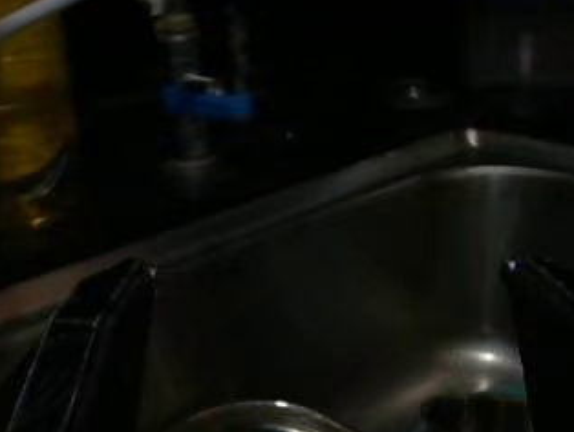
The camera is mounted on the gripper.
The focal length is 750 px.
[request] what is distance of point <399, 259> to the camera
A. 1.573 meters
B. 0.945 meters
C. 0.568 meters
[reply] C. 0.568 meters
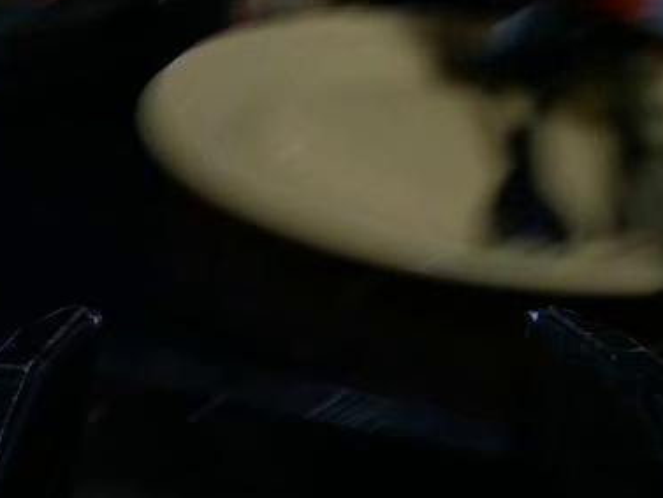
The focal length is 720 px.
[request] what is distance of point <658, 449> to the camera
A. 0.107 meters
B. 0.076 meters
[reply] B. 0.076 meters
